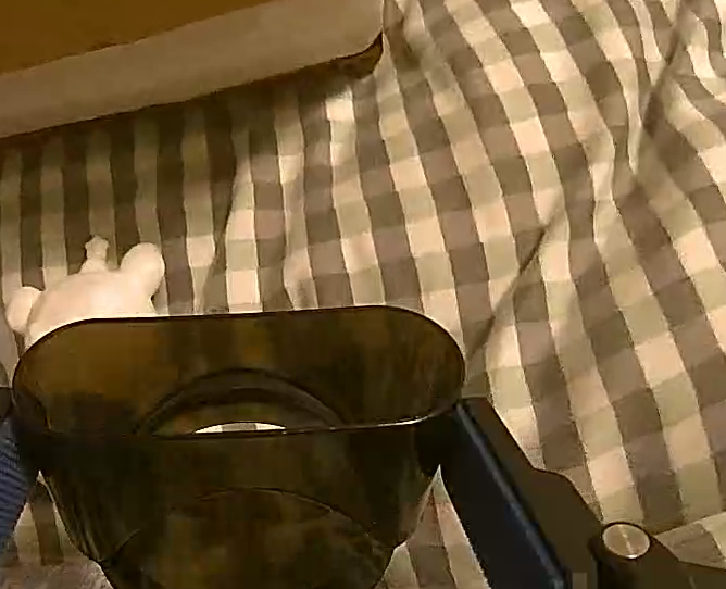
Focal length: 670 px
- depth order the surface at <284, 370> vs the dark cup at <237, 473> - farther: surface at <284, 370>
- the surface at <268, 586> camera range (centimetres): 11
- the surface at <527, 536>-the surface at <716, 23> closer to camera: surface at <527, 536>
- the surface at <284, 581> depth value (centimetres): 11
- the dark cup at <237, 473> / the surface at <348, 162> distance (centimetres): 12
